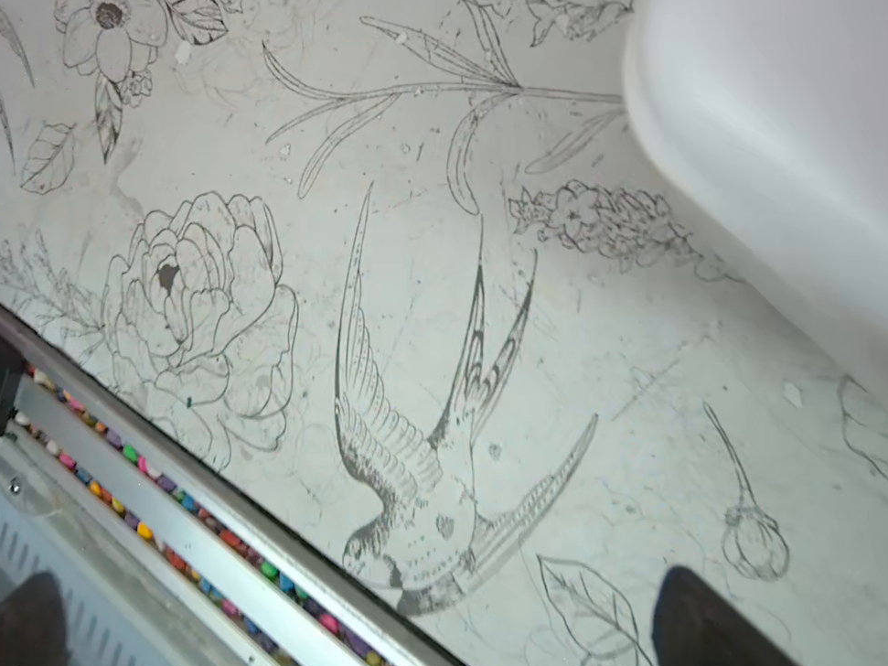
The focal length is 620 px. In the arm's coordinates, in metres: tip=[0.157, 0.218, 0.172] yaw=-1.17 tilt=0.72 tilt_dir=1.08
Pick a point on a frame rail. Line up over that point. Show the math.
Frame rail: pixel (213, 538)
Spot straight below the gripper: (563, 432)
Offset right in the picture ≈ -0.172 m
Offset up in the picture ≈ -0.066 m
Picture right, in the arm's axes = (cos(yaw), sin(yaw)) = (cos(-1.17), sin(-1.17)) = (0.390, -0.921)
Picture up, in the arm's axes = (-sin(yaw), cos(yaw)) = (0.921, 0.390)
Move = offset right × picture right + offset up × picture up = -0.172 × (0.390, -0.921) + (-0.066) × (0.921, 0.390) = (-0.128, 0.133) m
New position = tip + move = (0.157, 0.218) + (-0.128, 0.133) = (0.029, 0.351) m
Distance to move = √((-0.128)² + 0.133²) = 0.185 m
Already lined up (within 0.02 m)? 0.185 ≥ 0.02, so no
